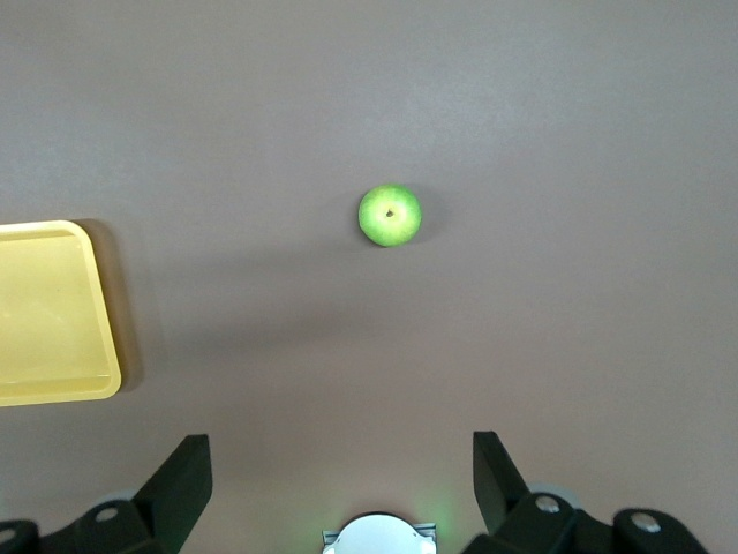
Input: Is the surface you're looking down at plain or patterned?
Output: Plain, with no pattern
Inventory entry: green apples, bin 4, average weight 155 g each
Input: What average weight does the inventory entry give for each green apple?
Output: The entry gives an average weight of 155 g each.
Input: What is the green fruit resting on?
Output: The green fruit is resting on a plain grey surface.
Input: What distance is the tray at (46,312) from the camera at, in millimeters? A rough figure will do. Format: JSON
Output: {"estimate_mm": 655}
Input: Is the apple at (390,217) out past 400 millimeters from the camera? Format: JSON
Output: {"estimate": true}
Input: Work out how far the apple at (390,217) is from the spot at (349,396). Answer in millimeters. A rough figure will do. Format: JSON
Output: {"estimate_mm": 287}
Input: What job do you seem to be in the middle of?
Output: Probably picking up the apple
